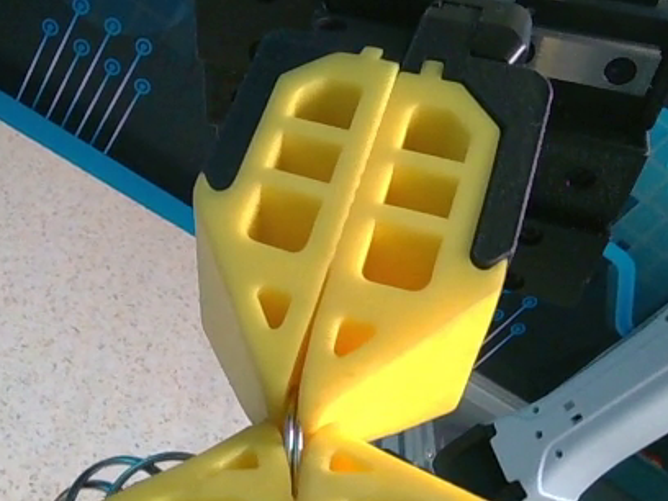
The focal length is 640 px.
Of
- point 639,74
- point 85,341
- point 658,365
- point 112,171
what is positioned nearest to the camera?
point 639,74

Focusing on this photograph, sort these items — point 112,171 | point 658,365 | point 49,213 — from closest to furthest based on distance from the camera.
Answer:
point 658,365 → point 49,213 → point 112,171

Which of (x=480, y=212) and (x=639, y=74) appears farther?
(x=639, y=74)

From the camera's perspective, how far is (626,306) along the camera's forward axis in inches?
31.56

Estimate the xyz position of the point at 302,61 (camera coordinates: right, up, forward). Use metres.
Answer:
(-0.006, 0.035, 0.115)

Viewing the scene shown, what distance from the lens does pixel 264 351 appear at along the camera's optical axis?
0.090 m

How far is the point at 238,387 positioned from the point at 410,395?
2.7cm

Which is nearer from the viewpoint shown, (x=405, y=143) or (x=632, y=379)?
(x=405, y=143)

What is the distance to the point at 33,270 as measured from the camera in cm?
51.9

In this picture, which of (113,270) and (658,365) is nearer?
(658,365)

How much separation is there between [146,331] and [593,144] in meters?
0.478

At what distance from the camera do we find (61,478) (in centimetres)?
41.4

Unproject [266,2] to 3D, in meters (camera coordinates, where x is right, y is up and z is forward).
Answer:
(-0.015, 0.053, 0.134)

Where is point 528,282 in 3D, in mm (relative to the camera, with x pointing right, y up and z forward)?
(47, -8, 160)

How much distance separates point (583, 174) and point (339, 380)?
8.4 centimetres

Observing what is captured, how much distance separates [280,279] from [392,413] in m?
0.027

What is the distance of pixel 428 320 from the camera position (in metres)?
0.093

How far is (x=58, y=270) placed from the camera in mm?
537

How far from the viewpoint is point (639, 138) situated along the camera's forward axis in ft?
0.456

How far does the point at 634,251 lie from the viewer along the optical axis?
29.86 inches

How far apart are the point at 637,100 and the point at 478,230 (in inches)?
2.49

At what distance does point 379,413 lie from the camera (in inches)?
3.83

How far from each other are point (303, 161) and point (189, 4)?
22.81 inches
